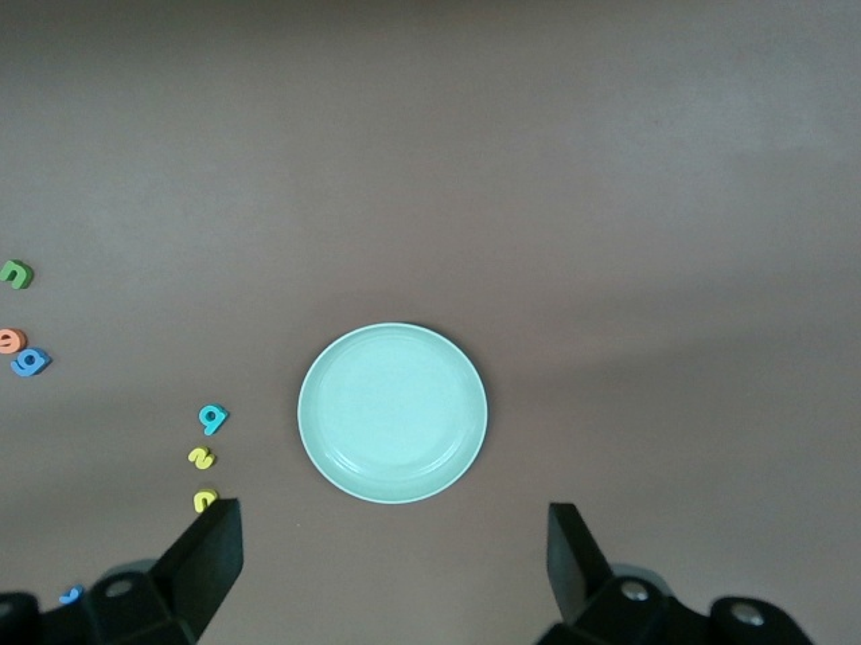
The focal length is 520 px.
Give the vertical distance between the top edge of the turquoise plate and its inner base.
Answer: 0.02 m
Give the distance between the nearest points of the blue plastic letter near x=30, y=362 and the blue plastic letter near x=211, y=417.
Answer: 0.17 m
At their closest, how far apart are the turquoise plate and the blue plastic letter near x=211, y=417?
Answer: 0.08 m
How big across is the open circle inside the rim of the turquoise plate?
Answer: 0.19 m
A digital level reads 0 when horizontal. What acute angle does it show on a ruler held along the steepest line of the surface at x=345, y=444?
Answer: 7 degrees
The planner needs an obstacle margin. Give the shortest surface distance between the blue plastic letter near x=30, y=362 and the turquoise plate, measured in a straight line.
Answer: 0.27 m
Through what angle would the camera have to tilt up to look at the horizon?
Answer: 81 degrees
